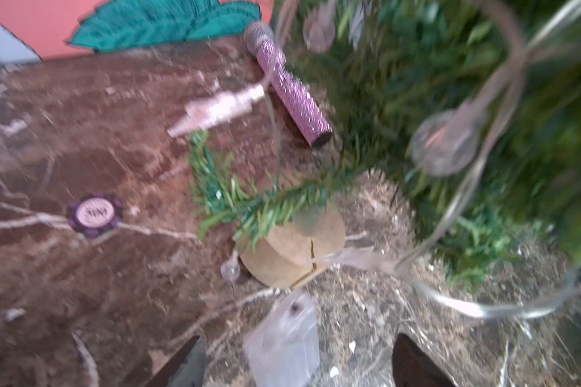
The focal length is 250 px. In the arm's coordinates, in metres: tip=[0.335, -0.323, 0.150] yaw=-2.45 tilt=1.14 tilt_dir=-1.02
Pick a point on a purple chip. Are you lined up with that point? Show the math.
Purple chip: at (94, 214)
Going straight down, the gripper lands at: (246, 379)
Offset right in the image ≈ -0.148 m
Offset up in the image ≈ 0.111 m
Image right, in the arm's axes = (cos(yaw), sin(yaw)) = (cos(-2.45), sin(-2.45)) = (-0.770, -0.638)
Image up, in the arm's axes = (-sin(yaw), cos(yaw)) = (0.638, -0.770)
Move = offset right · image right + offset up · image up = -0.148 · (-0.770, -0.638) + 0.111 · (0.638, -0.770) = (0.185, 0.009) m
Goal = tip + move = (0.335, -0.323) + (0.185, 0.009) = (0.520, -0.314) m
Length of the move = √(0.185² + 0.009²) = 0.185 m
Lined up (within 0.02 m)? 0.185 ≥ 0.02, so no
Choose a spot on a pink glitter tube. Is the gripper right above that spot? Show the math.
Pink glitter tube: at (291, 93)
Going straight down, the gripper lands at: (246, 379)
Offset right in the image ≈ 0.019 m
Offset up in the image ≈ 0.326 m
Image right, in the arm's axes = (cos(yaw), sin(yaw)) = (cos(-2.45), sin(-2.45)) = (-0.770, -0.638)
Image up, in the arm's axes = (-sin(yaw), cos(yaw)) = (0.638, -0.770)
Move = offset right · image right + offset up · image up = 0.019 · (-0.770, -0.638) + 0.326 · (0.638, -0.770) = (0.193, -0.263) m
Goal = tip + move = (0.335, -0.323) + (0.193, -0.263) = (0.528, -0.586) m
Length of the move = √(0.193² + (-0.263)²) = 0.326 m
Lined up (within 0.02 m)? 0.326 ≥ 0.02, so no
